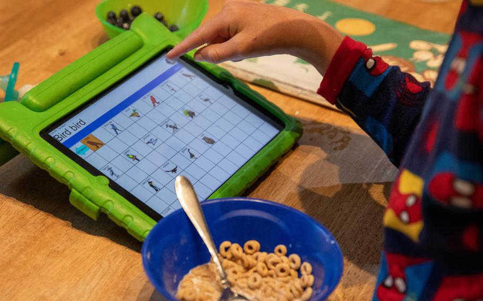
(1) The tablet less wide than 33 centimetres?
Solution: Yes
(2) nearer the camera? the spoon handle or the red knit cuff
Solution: The spoon handle
